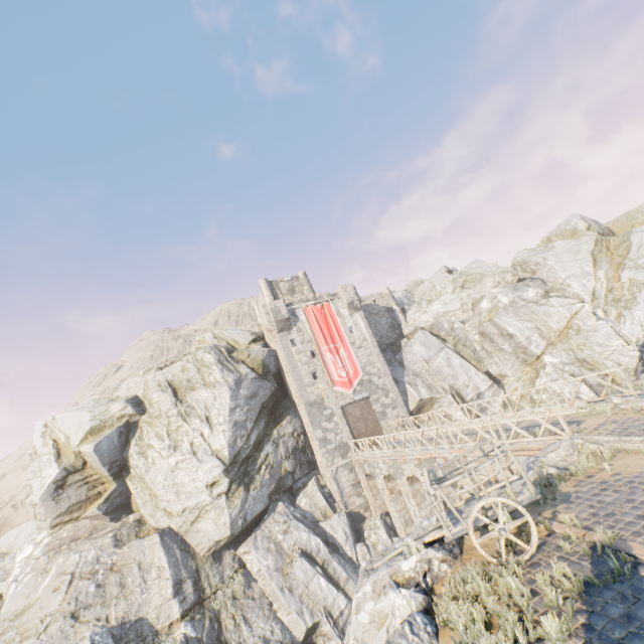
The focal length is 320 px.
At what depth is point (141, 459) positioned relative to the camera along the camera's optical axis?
23578mm

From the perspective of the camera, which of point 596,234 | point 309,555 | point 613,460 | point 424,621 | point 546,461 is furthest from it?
point 596,234

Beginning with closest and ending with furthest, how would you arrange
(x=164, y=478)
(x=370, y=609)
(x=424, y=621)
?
(x=424, y=621) → (x=370, y=609) → (x=164, y=478)

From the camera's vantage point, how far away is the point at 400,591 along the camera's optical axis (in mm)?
6000

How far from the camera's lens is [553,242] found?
3241 centimetres

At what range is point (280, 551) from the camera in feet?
69.4

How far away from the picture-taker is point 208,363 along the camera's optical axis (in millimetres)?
26828

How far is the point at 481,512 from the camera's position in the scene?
267 inches

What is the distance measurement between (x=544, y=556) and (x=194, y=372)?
25.3 metres

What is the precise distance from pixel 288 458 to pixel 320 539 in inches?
240

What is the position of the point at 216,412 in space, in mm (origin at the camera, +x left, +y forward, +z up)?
(7980, 24438, -6835)

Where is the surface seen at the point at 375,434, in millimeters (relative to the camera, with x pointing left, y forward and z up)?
(-4660, 27875, -9713)

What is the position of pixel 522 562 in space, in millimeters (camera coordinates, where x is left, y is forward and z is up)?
(-3728, 5980, -4476)

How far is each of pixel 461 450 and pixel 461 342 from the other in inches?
798

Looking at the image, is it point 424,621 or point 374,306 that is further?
point 374,306

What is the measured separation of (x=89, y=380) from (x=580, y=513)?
97.2 metres

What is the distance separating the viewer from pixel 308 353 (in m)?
28.6

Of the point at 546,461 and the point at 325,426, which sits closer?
the point at 546,461

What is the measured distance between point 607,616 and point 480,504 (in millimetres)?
2178

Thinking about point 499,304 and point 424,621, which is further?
point 499,304

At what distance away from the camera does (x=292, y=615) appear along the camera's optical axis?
1862 cm

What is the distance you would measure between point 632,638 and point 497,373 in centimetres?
2879

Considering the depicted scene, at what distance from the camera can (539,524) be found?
6.95 meters
